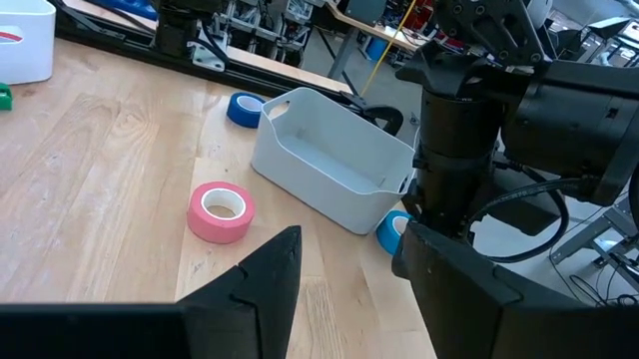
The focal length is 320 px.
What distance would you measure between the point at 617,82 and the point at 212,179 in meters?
0.35

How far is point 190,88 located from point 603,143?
497 mm

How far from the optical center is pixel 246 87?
1.834ft

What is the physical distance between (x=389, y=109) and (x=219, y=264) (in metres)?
0.48

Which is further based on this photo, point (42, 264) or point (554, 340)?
point (42, 264)

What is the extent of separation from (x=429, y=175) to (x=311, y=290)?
0.16 metres

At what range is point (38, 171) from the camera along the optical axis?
0.29 metres

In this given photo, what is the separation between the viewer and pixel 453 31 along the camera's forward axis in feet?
0.69

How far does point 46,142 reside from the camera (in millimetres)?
316

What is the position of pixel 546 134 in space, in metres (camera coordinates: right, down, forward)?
(0.141, -0.030, 0.199)

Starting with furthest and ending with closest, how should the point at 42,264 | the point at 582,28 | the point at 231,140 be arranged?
the point at 582,28 → the point at 231,140 → the point at 42,264

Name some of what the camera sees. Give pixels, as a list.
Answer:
- blue tape roll (392, 231)

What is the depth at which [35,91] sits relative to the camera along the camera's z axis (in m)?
0.36

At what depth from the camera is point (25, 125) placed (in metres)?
0.32

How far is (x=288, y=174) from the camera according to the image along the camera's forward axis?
39.0cm

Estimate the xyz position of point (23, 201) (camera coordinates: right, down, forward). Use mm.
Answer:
(-246, 17, 263)

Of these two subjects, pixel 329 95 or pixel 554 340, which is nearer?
pixel 554 340

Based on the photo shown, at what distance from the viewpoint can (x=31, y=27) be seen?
333 mm
